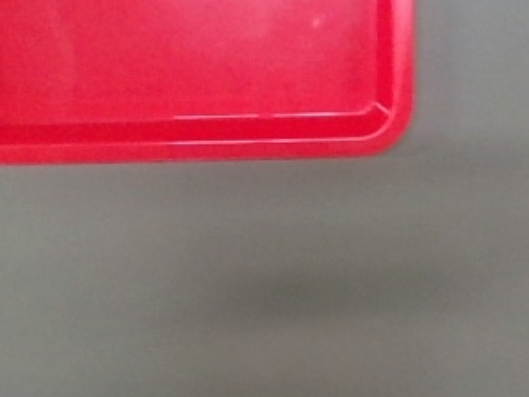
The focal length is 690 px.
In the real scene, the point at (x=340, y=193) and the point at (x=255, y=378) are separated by 17.0 cm, point to point.
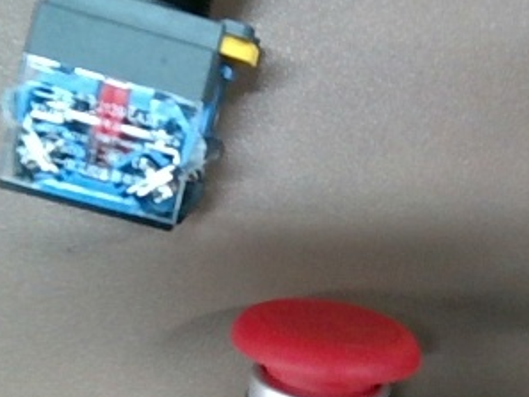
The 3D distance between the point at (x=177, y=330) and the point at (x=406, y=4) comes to 9.0 cm.
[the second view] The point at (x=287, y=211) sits 15.8 cm from the camera.
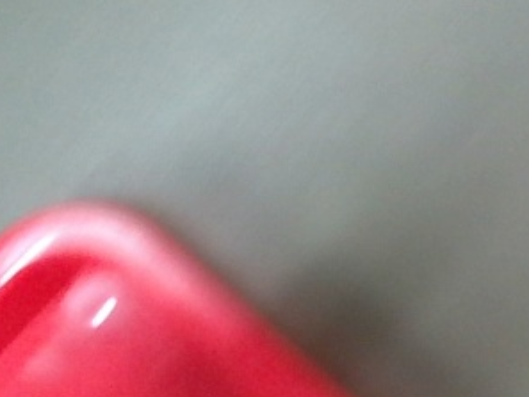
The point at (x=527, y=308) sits 26.9 cm from the camera.
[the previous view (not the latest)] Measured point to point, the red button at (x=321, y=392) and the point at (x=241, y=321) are 2.3 cm apart.
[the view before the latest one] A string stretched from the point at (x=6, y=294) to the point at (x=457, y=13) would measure 11.9 cm.
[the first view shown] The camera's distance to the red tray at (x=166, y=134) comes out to 49.5 cm.
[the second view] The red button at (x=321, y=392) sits 13.8 cm from the camera.
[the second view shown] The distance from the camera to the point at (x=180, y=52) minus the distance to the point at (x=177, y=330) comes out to -3.1 cm.
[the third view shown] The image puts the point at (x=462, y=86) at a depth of 26.7 cm.
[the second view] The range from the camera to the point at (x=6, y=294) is 16.0 cm.
